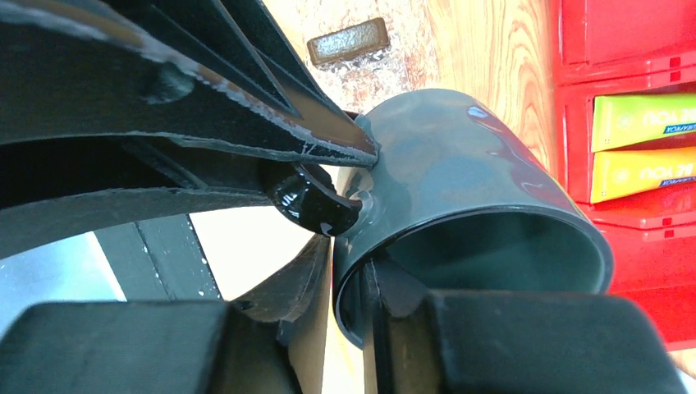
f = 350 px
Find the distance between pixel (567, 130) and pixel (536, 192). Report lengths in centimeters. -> 26.5 centimeters.
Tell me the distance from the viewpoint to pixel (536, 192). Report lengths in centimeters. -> 9.3 centimeters.
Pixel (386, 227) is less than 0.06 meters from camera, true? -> No.
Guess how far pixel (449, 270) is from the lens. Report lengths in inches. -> 6.3 inches.
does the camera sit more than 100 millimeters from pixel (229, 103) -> No.
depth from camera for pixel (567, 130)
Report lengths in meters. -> 0.307 meters.
